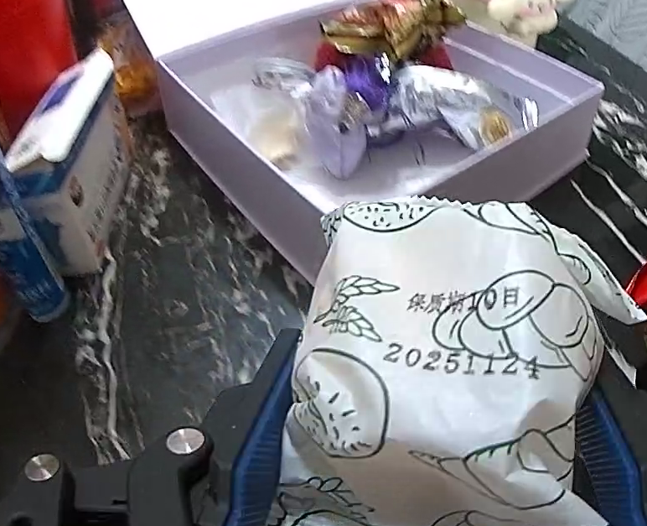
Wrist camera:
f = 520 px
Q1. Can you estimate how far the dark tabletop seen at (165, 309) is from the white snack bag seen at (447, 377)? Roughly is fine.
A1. 8 inches

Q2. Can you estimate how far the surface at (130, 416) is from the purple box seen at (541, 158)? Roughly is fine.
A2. 10 inches

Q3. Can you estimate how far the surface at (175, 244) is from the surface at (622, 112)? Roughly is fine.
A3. 14 inches

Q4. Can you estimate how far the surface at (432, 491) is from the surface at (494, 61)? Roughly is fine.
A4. 14 inches

